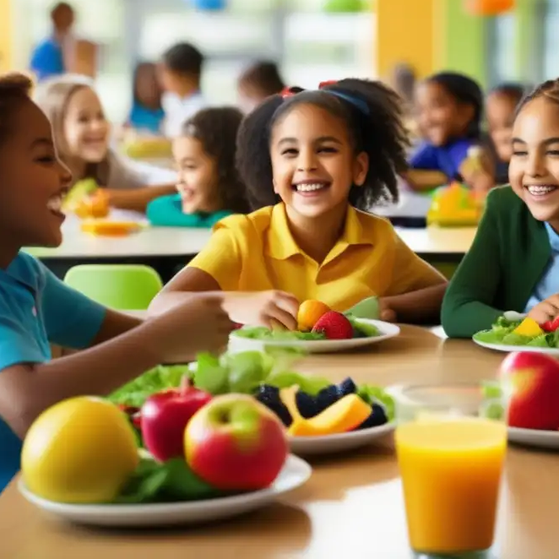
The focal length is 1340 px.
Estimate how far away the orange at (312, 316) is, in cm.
192.9
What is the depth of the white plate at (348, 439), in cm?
126.2
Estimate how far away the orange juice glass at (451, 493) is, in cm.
100.4
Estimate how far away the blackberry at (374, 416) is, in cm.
131.3
